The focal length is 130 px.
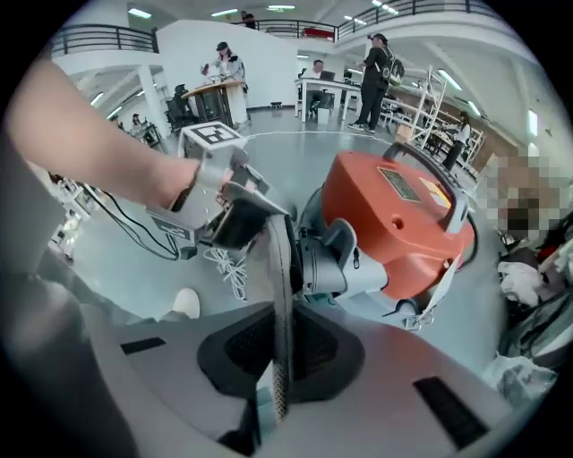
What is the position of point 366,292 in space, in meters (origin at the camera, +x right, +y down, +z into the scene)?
(0.088, 0.063, 0.131)

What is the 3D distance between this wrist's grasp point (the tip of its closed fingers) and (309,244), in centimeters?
5.7

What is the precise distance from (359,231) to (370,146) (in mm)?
1958

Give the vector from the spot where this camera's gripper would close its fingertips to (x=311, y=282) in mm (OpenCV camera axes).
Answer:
(29, -10, 10)

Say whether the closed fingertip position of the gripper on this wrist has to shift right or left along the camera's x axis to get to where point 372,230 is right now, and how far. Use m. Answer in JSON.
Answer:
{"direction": "right", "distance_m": 0.077}

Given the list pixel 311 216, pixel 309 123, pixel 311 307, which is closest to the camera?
pixel 311 307

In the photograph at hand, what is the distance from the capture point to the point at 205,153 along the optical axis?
0.369 feet

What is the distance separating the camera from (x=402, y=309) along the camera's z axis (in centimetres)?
11.8

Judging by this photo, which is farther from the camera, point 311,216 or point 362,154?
point 311,216

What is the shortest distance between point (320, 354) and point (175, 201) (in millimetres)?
171

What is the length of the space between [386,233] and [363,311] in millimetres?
122

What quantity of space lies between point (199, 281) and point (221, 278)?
9.8cm

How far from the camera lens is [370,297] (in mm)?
131

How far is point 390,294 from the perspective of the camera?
12.3 cm

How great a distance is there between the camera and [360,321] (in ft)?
0.217

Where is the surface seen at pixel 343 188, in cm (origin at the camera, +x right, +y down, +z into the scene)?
(5.8, -4.7, 12.8)

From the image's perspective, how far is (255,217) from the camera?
7.56 inches

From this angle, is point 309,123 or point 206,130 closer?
point 206,130

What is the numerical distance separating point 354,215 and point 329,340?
10.0 cm

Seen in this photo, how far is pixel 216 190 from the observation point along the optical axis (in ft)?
0.416

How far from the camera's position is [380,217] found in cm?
9.2

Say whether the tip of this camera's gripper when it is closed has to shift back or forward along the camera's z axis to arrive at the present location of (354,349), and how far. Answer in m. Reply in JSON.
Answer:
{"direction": "back", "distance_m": 0.061}

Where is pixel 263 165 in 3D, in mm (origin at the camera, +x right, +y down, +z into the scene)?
(-180, -540, 994)

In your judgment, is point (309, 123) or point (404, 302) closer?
point (404, 302)

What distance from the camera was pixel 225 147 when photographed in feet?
0.409

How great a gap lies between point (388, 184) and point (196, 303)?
0.589 metres

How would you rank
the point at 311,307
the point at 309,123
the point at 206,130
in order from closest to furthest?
the point at 311,307 < the point at 206,130 < the point at 309,123
